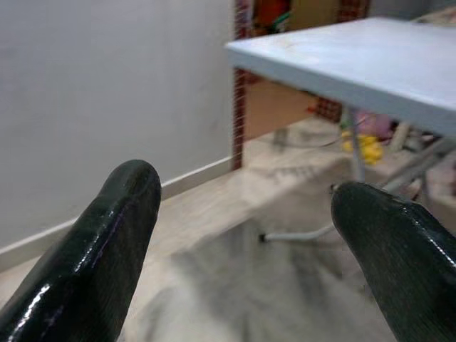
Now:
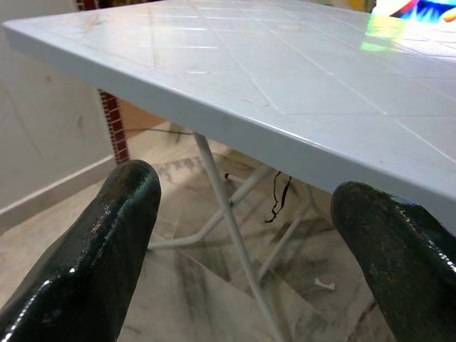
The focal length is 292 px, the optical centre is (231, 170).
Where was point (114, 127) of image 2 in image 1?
[236, 132]
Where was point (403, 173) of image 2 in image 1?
out of view
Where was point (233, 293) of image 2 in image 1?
[346, 291]
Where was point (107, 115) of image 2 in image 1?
[234, 122]
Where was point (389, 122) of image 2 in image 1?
out of view
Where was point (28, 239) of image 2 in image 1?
[166, 216]
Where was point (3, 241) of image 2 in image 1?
hidden
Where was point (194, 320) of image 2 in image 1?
[311, 307]
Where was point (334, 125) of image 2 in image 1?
out of view
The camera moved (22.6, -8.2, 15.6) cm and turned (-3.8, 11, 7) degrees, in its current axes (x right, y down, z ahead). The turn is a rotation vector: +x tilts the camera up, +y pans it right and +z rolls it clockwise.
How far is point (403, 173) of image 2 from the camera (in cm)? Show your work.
Same point in image 1: out of view, so can't triangulate
Depth by eye ~ 21.9 cm
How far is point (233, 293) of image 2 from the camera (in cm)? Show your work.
Same point in image 1: (346, 291)
Lens distortion: small
Without the rotation = (346, 291) rotated by (3.8, -11, -7) degrees = (295, 252)
Disparity in x = 295 - 233 = 62 px
Pixels from centre = 295 - 231 = 64 px
Depth = (focal length * move right - pixels from centre * move ahead) / disparity = (292 * 22.6 - 64 * 15.6) / 62 = (6599.2 - 998.4) / 62 = 5600.8 / 62 = 90.3 cm
